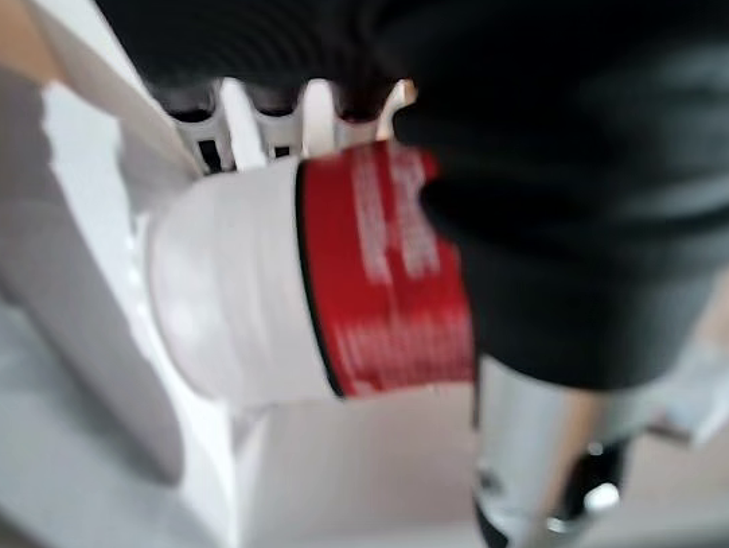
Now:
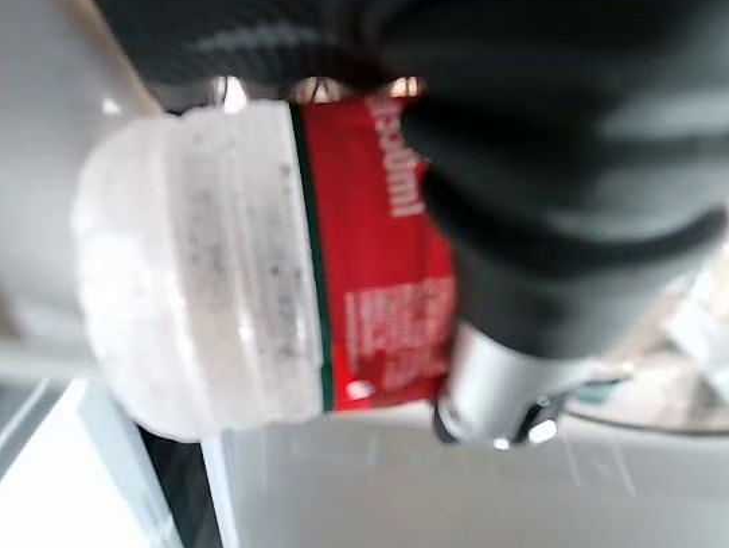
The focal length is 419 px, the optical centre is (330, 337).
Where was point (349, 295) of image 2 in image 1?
moved
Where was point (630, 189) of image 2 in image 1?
on the gripper
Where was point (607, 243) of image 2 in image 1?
on the gripper
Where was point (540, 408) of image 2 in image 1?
on the gripper
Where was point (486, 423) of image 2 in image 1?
on the gripper
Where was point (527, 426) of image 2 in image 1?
on the gripper
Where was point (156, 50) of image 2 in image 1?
on the gripper
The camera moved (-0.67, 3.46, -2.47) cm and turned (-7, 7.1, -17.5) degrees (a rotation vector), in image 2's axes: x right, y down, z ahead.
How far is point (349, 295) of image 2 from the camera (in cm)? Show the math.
Same point in image 1: it moved, so can't triangulate
Depth ≈ 8.7 cm
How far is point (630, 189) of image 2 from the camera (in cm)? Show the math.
Same point in image 1: it moves with the camera, so can't triangulate
Depth ≈ 4.7 cm
